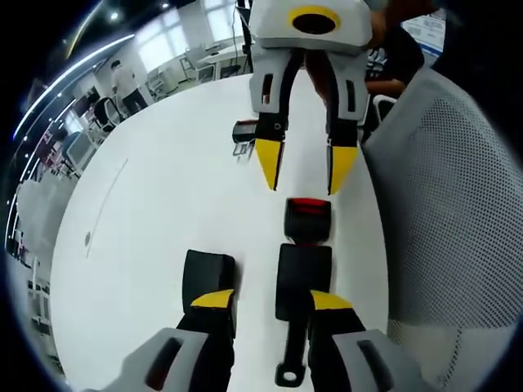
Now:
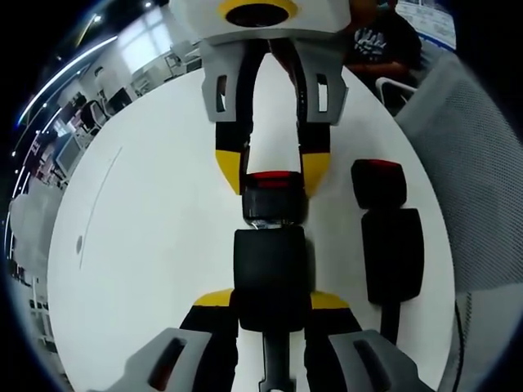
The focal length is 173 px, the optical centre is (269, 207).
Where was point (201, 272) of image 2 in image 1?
[170, 270]
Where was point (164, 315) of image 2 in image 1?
[144, 297]
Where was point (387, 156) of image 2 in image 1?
hidden
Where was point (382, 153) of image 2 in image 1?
hidden
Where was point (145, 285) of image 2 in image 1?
[134, 274]
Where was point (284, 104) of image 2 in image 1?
hidden
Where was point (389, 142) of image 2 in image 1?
hidden
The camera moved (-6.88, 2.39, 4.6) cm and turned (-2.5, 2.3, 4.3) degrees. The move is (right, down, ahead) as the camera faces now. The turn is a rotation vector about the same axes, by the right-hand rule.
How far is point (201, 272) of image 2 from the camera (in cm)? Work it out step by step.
Same point in image 1: (170, 270)
Lens distortion: too large to triangulate
Estimated depth: about 14.1 cm
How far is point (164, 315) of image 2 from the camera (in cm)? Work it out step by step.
Same point in image 1: (144, 297)
Lens distortion: too large to triangulate
Estimated depth: about 12.4 cm
